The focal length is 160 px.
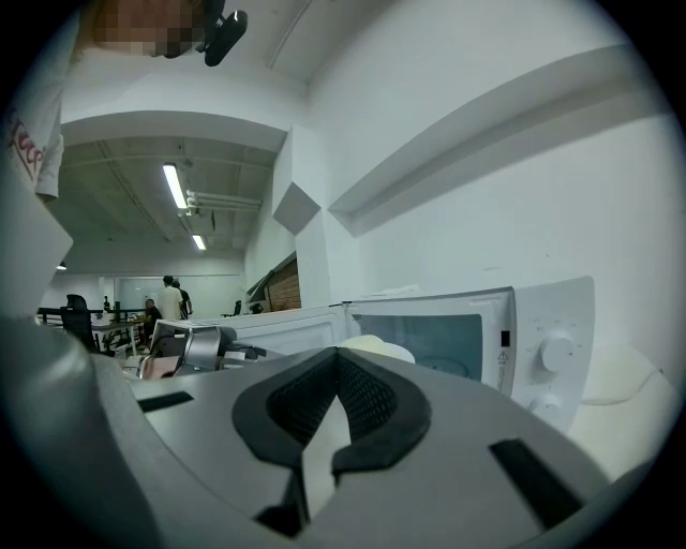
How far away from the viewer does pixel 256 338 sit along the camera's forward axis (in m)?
0.285

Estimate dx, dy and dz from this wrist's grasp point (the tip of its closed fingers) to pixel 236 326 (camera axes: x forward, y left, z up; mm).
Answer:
(160, 193, -56)

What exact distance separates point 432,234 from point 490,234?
0.202 metres

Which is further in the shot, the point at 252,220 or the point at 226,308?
the point at 226,308

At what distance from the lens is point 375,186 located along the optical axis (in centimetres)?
67.8

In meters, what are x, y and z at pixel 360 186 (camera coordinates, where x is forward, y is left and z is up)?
(0.666, -0.082, 0.367)

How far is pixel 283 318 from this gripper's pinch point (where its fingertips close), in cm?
24.6

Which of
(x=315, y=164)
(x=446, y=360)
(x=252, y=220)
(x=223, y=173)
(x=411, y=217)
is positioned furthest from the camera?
(x=252, y=220)

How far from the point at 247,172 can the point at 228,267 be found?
3.547m

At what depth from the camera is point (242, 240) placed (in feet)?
14.724

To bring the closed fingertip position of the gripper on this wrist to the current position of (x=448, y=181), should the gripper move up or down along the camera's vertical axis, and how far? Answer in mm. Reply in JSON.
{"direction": "up", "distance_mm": 369}

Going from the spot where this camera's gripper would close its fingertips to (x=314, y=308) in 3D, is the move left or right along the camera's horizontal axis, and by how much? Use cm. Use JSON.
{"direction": "left", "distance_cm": 5.5}

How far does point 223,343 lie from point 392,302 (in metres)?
0.273

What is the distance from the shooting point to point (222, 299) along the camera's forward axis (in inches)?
172.62

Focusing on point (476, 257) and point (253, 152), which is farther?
point (253, 152)

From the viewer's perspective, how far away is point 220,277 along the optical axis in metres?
4.465

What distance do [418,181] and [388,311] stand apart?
564 millimetres

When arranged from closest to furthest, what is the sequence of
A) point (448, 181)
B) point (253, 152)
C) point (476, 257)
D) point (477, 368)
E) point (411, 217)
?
1. point (477, 368)
2. point (476, 257)
3. point (448, 181)
4. point (411, 217)
5. point (253, 152)

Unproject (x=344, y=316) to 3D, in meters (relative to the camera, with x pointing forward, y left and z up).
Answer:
(0.394, -0.006, -0.119)

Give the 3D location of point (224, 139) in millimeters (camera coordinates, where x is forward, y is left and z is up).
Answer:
(804, 825, 908)

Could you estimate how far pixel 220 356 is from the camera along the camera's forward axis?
130 millimetres

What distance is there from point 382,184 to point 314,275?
574 mm

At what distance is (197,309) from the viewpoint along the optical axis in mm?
3919

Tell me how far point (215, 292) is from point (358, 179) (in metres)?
5.563

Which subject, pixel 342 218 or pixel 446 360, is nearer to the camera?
pixel 446 360

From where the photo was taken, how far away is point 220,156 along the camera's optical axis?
178.2 centimetres

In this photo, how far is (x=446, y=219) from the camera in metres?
0.506
